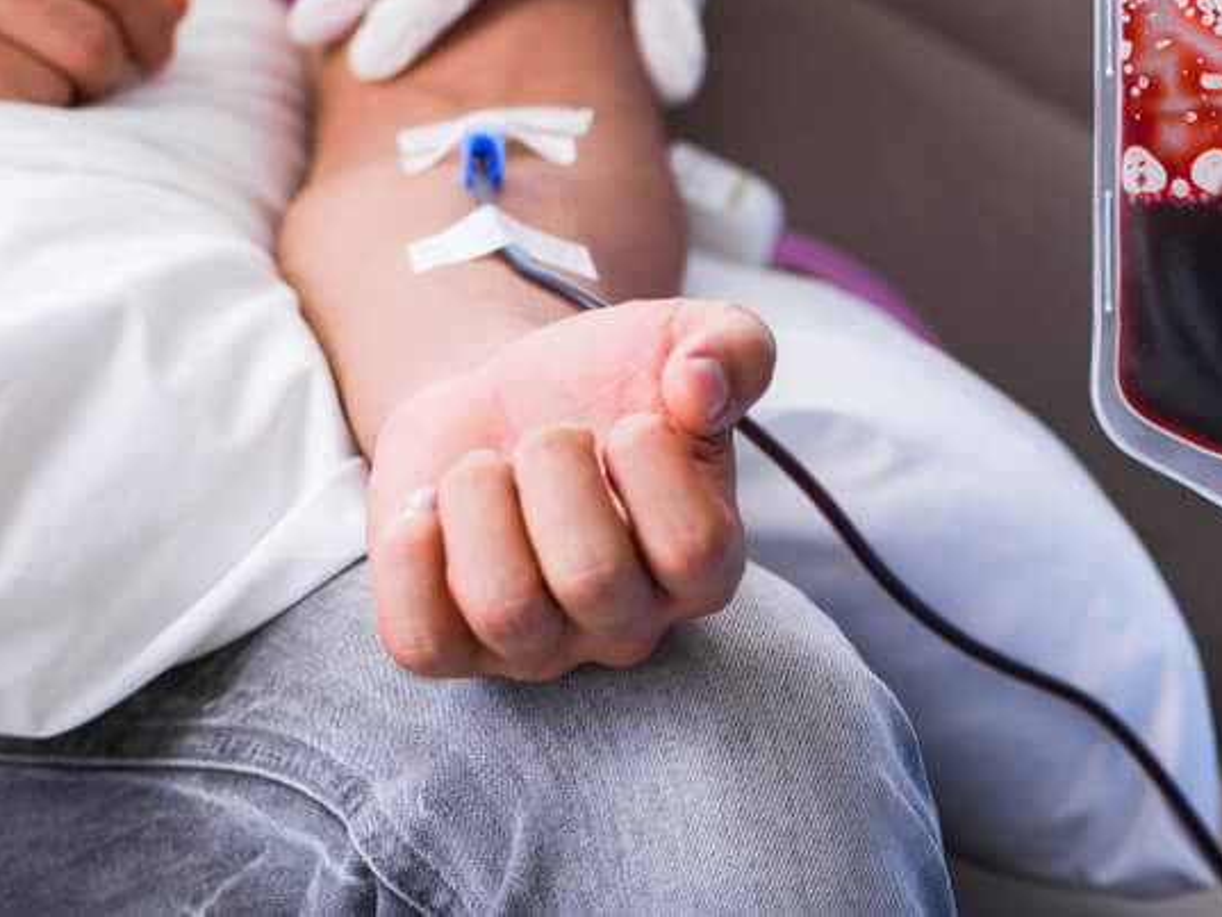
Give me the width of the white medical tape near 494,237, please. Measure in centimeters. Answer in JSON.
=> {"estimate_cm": 1.1}
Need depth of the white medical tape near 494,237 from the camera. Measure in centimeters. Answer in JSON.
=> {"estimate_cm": 68.2}
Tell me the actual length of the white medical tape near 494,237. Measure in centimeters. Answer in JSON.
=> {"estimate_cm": 4.8}
